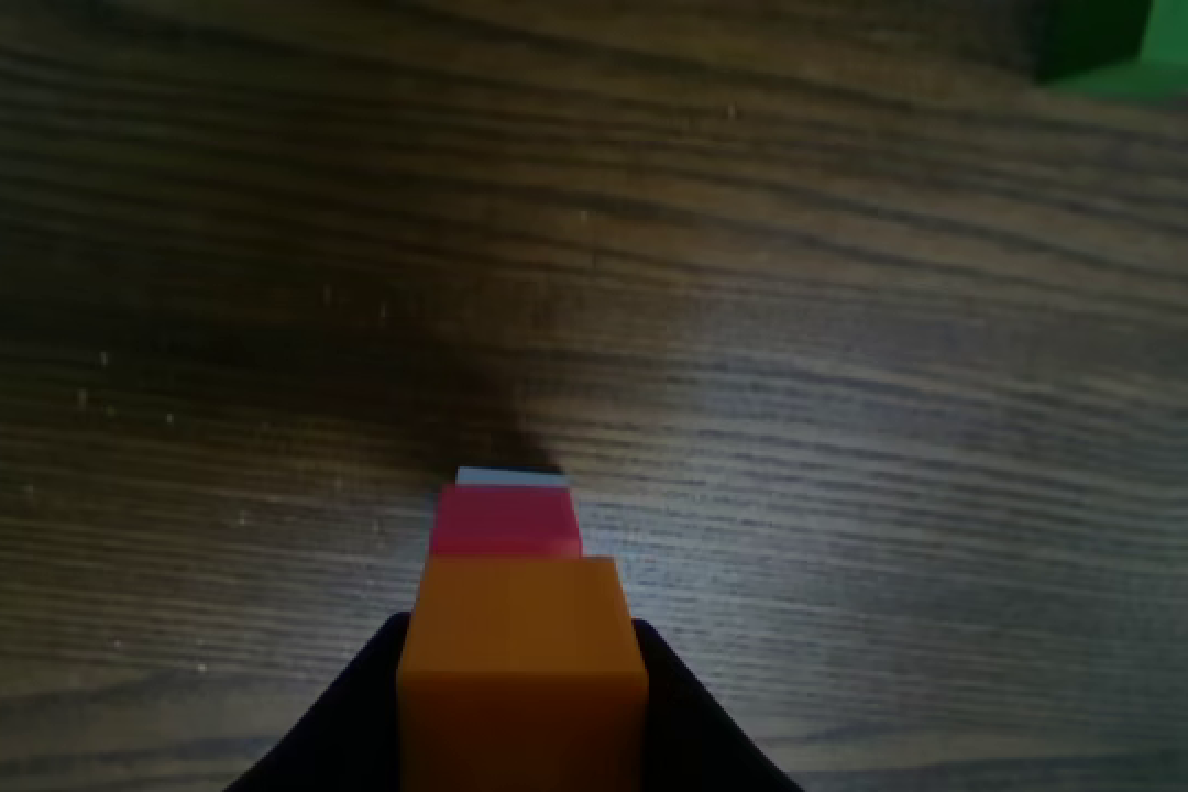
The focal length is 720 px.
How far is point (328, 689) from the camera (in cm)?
7.5
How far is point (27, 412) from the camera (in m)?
0.165
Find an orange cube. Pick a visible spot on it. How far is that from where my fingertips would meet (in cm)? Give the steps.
Where the fingertips would meet: at (512, 662), depth ≈ 9.6 cm
Orange cube: at (522, 678), depth ≈ 7.5 cm
Ahead = object depth - fingertip depth = 7.5 - 9.6 = -2.1 cm
Right of the fingertips ≈ 0.1 cm
Down from the fingertips ≈ -0.6 cm
Straight-line distance = √(ahead² + right² + down²) = √((-2.1)² + 0.1² + (-0.6)²) = 2.2 cm
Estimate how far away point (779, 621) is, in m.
0.180
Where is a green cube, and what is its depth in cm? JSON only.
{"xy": [1129, 47], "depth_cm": 13.3}
